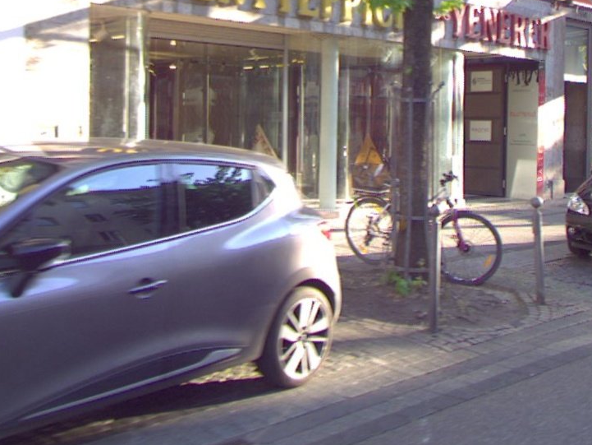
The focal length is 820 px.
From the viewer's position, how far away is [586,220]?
9855mm

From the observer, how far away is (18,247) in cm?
496

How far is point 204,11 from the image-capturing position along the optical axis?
33.8 ft

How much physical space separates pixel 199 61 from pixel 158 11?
7.28m

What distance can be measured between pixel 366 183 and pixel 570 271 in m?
2.32

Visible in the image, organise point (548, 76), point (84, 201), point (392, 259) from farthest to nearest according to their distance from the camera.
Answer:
1. point (548, 76)
2. point (392, 259)
3. point (84, 201)

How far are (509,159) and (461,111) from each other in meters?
1.43

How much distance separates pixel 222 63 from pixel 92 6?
8.67m

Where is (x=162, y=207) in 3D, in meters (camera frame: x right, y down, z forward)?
(-0.72, -0.08, 4.37)

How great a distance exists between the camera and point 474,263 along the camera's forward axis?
8.23 meters

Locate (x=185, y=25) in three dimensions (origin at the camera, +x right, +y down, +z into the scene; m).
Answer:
(-1.55, -2.61, 11.03)

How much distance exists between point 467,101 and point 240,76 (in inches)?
198

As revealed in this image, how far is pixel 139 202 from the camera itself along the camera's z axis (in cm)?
447

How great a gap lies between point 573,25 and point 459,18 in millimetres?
4170

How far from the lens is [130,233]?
15.1 ft

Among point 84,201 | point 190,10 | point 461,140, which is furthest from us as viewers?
point 461,140

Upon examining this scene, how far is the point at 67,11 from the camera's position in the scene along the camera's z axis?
29.1 ft

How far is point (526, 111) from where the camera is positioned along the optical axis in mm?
16781

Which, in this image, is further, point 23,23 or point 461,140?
point 461,140

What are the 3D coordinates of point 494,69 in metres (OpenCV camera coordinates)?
(4.09, -3.06, 17.19)

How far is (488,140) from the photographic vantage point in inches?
683

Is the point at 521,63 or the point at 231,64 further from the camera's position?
the point at 231,64
